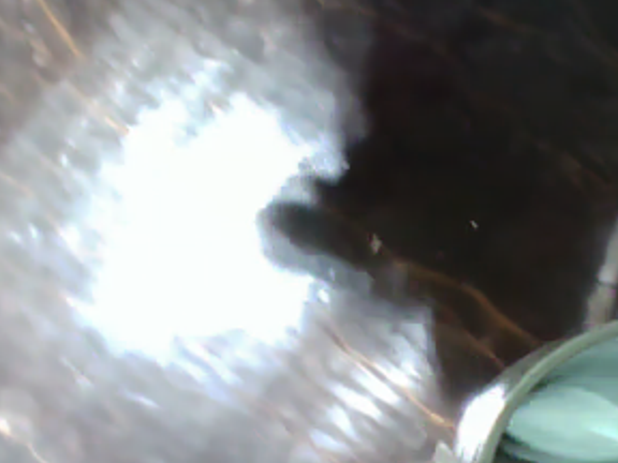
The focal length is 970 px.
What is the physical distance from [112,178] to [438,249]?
126 millimetres

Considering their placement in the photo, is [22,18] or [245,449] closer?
[22,18]

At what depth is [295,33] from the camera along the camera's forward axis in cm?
35.8

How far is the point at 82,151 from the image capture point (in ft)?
1.186

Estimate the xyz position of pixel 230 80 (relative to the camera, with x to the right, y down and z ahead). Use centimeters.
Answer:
(-2.9, -5.6, 35.9)

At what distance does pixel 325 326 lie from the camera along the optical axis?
1.222ft

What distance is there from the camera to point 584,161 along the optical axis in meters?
0.366

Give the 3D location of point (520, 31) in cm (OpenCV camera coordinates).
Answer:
(7.7, -7.3, 35.9)

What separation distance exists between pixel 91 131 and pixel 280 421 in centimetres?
13.2

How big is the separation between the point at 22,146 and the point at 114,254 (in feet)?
0.170

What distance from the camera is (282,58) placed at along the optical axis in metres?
0.359

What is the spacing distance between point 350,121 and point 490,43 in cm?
5.8

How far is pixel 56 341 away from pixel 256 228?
88mm

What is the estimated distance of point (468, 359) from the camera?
375mm

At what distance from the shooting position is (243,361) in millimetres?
374

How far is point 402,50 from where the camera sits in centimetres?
35.9

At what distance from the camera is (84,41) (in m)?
0.356

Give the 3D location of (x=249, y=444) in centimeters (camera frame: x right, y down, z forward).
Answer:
(-2.3, 8.4, 37.8)

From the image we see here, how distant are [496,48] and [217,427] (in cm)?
17.9
